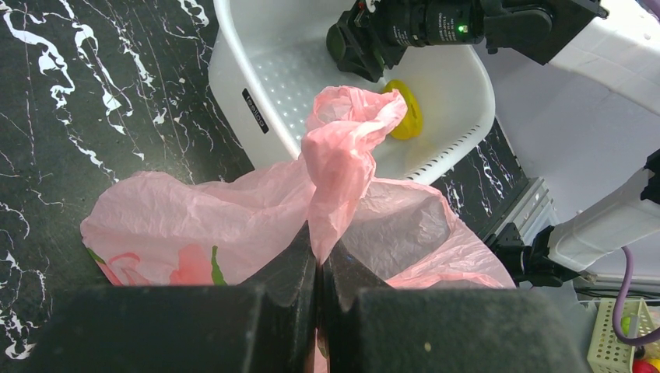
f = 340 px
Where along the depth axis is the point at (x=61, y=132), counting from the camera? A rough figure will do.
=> 13 in.
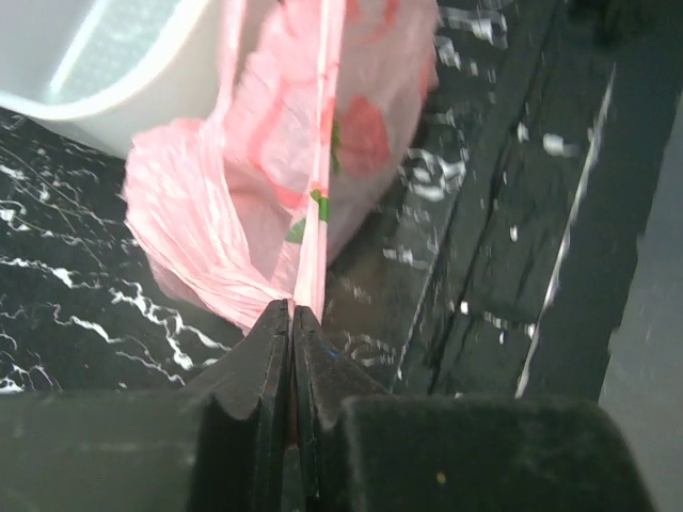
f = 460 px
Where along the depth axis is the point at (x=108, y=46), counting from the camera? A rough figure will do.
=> 20 in.
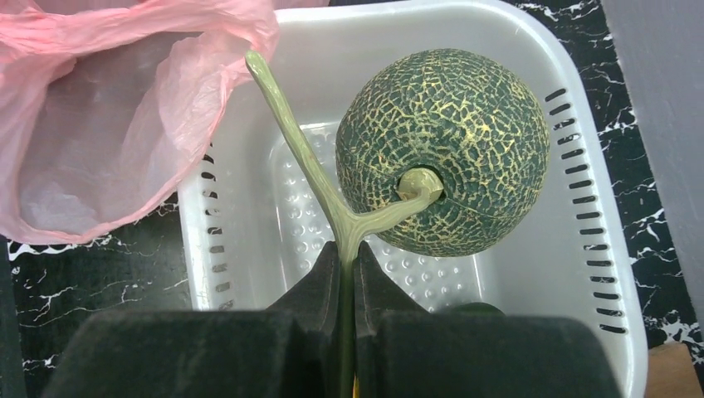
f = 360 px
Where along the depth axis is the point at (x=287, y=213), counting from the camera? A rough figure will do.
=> 15 in.
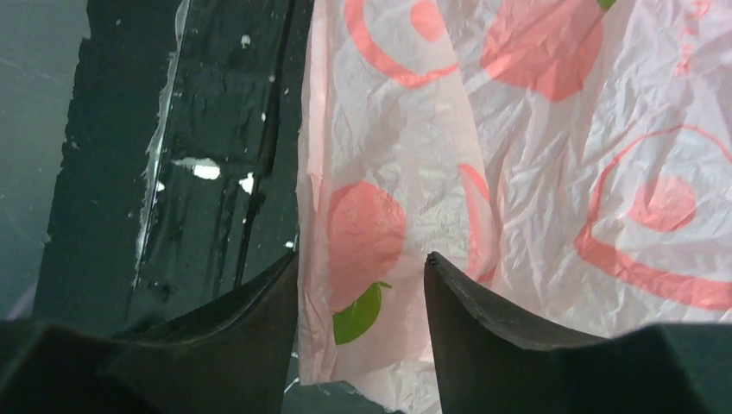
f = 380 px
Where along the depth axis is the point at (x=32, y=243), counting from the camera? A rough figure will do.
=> 9 in.
